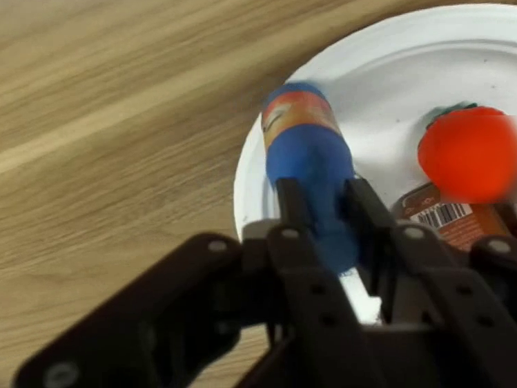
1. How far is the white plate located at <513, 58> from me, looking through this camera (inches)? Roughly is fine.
9in, roughly.
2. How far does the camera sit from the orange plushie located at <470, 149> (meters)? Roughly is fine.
The orange plushie located at <470, 149> sits about 0.23m away.
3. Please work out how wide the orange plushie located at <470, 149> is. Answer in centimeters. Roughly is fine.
It's about 4cm across.
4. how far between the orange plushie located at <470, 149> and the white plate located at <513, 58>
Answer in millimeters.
50mm
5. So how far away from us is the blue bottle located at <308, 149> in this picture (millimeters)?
182mm or so.
